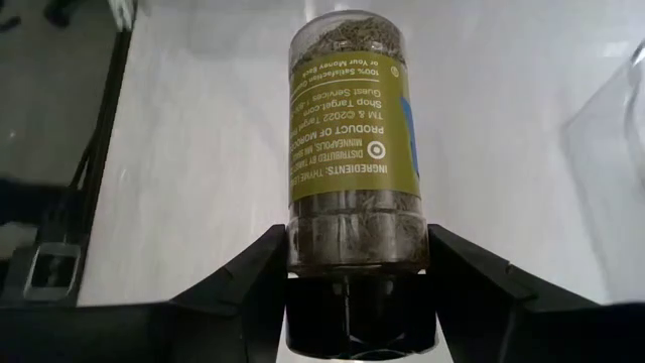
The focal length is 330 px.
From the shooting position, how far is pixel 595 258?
293 mm

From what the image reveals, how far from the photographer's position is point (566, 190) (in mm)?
313

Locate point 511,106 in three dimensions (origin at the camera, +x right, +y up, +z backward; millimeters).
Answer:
(193, 81, -344)

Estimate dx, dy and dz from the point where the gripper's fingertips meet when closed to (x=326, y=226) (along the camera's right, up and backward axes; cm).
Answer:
(-1.1, 0.7, 2.3)

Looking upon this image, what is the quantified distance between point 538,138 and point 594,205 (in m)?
0.08

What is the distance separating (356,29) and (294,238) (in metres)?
0.07

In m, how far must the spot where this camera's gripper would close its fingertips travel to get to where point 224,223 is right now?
0.26

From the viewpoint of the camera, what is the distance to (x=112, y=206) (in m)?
0.36

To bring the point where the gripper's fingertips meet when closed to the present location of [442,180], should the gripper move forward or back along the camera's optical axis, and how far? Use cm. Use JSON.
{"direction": "forward", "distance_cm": 22.0}

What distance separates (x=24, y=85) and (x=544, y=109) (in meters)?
0.63

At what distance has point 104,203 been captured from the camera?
364mm

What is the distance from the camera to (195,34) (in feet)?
1.37

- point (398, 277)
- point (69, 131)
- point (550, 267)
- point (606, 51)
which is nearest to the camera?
point (398, 277)

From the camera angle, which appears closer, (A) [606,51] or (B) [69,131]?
(A) [606,51]

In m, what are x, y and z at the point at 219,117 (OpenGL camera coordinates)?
(-0.128, 0.077, -0.380)

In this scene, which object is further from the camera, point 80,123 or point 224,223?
point 80,123

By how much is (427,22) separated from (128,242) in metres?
0.42

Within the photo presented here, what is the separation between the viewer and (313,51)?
0.10 m

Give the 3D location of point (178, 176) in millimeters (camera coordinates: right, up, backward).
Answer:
(-168, 7, -363)

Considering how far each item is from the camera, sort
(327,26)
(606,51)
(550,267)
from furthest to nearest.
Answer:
(606,51), (550,267), (327,26)

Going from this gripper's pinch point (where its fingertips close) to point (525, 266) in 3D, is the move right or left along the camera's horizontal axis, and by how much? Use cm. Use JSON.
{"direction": "right", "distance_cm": 17.0}

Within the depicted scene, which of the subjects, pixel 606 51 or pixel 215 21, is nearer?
pixel 606 51

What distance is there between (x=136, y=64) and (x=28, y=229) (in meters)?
0.23

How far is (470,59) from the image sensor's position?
14.37 inches

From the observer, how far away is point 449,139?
34.1 centimetres

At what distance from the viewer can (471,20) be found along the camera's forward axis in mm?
380

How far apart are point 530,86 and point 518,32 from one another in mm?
70
